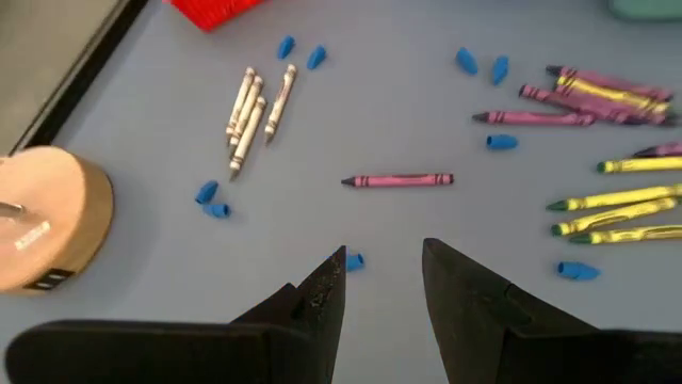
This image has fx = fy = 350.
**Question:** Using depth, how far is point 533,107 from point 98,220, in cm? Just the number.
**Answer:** 40.1

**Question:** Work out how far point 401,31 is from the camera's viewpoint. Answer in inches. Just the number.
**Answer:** 13.5

